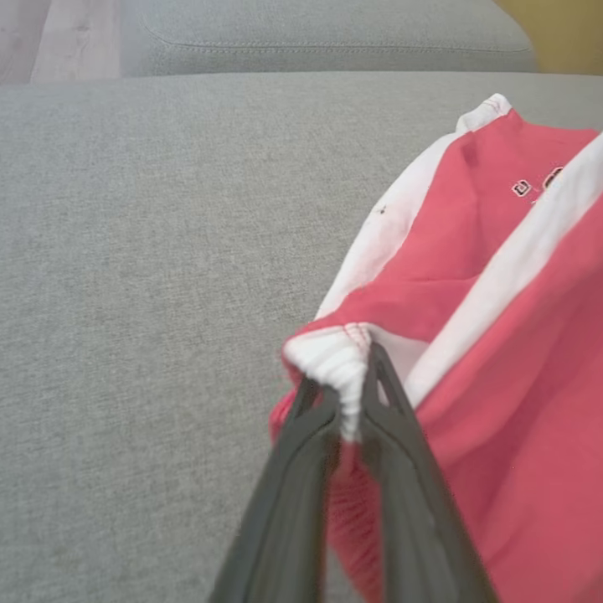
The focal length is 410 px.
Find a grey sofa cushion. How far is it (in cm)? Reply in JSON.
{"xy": [186, 36], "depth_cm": 42.7}
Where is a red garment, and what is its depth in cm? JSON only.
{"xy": [551, 291], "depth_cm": 12.3}
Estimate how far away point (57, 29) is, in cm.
107.6
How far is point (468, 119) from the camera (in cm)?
27.6
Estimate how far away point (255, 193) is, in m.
0.223
